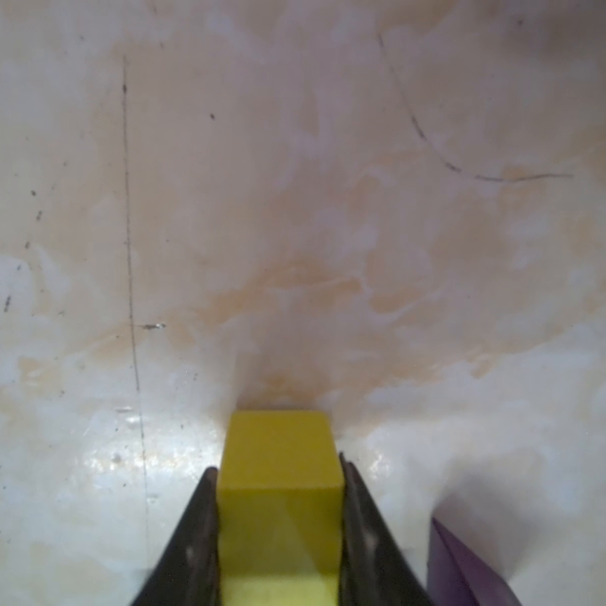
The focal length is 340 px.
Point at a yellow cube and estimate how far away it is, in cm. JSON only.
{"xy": [282, 478], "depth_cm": 8.0}
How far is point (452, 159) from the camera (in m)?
0.09
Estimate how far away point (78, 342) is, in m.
0.10
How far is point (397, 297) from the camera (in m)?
0.10
